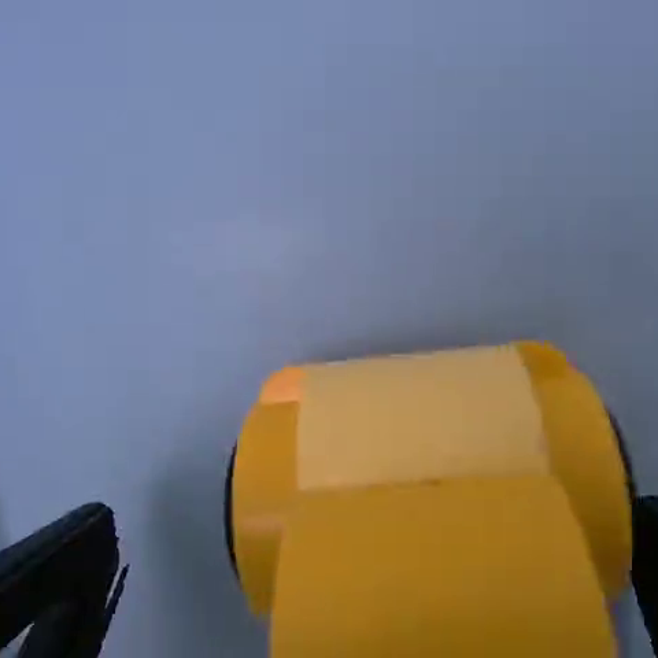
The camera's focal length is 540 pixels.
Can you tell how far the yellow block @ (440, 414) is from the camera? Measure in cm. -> 7.6 centimeters.
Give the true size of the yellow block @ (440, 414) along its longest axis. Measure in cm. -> 3.5 centimeters.
